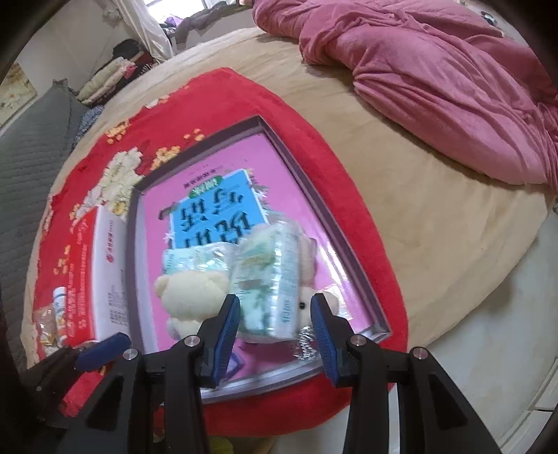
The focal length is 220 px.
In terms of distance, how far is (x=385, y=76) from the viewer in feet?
0.67

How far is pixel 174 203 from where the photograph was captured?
10.50 inches

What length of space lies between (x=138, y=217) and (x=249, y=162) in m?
0.18

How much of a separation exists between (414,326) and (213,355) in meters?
0.18

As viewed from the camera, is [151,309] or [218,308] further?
[151,309]

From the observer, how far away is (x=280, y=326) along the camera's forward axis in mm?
111

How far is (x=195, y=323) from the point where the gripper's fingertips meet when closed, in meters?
0.07

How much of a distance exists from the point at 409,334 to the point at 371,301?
0.228 ft

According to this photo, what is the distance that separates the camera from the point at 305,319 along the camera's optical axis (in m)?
0.14

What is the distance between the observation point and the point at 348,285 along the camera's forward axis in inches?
6.84

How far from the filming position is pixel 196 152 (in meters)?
0.28

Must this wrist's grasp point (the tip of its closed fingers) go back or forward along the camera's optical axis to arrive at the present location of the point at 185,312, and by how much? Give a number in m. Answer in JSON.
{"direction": "forward", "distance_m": 0.021}

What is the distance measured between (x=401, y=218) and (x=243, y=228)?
0.17m

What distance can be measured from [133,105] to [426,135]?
1012mm

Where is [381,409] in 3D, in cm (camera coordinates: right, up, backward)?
(3.0, -4.8, -4.3)

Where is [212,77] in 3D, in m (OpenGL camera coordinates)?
(-0.179, 0.462, -0.442)

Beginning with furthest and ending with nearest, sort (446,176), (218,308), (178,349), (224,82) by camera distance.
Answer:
(224,82) → (446,176) → (218,308) → (178,349)

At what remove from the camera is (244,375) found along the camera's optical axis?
0.527 feet

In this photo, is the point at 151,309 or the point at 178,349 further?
the point at 151,309

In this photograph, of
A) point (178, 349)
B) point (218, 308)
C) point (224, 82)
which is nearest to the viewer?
point (178, 349)

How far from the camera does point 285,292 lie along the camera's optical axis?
4.74 inches

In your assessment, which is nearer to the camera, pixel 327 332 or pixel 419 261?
pixel 327 332

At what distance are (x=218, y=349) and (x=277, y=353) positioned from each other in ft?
0.34

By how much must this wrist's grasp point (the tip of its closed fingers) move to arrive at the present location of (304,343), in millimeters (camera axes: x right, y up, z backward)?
(18, -32, -7)

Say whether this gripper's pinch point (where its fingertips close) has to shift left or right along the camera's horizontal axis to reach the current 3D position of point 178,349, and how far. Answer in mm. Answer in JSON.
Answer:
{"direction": "left", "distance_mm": 40}

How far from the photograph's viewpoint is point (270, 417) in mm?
149

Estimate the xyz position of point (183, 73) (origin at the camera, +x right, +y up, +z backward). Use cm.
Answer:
(-39.7, 72.8, -62.9)
